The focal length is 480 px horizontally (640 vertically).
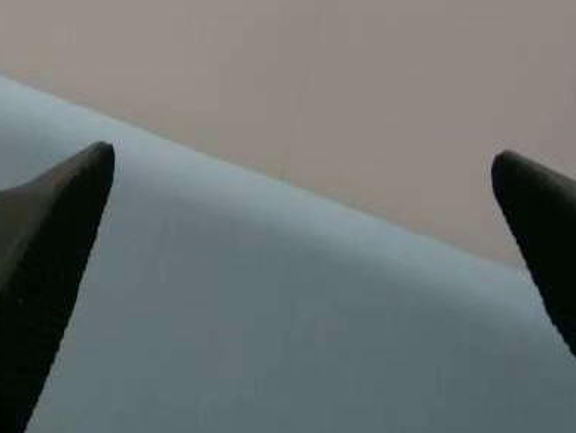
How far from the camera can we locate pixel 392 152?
696 millimetres

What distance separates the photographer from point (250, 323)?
57.9cm

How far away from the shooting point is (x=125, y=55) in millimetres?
642

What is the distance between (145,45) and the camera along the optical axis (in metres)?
0.641

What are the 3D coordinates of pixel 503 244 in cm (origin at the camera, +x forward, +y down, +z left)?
(73.1, 3.0, -31.7)

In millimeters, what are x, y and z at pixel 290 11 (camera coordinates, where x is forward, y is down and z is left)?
(648, -211, -3)

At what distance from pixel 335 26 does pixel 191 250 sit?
0.303m

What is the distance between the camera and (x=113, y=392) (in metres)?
0.576

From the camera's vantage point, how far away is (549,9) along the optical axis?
26.57 inches

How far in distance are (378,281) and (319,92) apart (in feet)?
0.703

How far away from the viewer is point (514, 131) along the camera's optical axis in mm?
705

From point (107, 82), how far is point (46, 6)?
111 mm

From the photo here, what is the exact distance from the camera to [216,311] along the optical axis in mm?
575

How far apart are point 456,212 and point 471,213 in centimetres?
2.2

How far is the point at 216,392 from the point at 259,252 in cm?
13.6

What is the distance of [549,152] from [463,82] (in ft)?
0.511

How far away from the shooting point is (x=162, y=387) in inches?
22.80

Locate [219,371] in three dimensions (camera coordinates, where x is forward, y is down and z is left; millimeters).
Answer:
(582, 137, 83)
